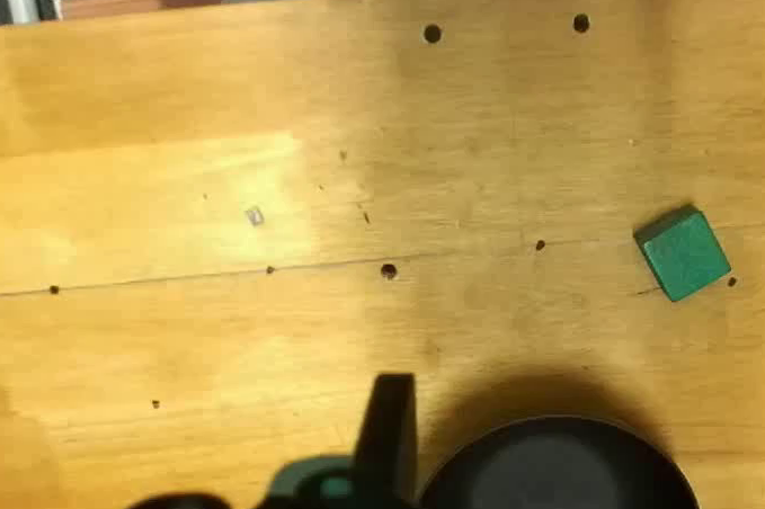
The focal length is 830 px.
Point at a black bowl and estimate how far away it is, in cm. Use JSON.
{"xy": [554, 498], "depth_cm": 54.1}
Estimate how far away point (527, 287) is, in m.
0.494
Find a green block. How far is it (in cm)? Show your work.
Location: (685, 253)
Opposite edges: (661, 214), (702, 289)
Size in pixels = √((702 - 661)² + (289 - 214)²) = 85 px
True size ≈ 5.0 cm
Distance from the camera = focal length × true size / size in pixels = 830 × 5.0 / 85 = 48.8 cm
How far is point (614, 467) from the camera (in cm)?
53.3
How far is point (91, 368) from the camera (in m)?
0.512
